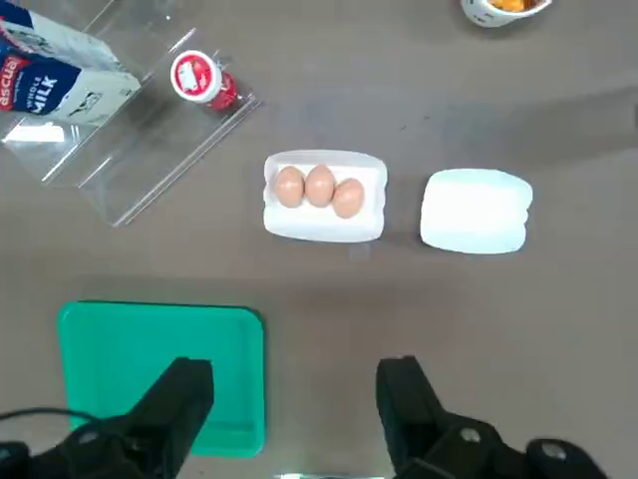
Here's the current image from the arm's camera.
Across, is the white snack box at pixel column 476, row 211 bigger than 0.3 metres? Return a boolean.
False
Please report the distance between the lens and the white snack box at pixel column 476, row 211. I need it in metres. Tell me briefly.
It's about 0.54 metres away.
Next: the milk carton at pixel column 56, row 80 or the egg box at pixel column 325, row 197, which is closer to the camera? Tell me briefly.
I'd say the milk carton.
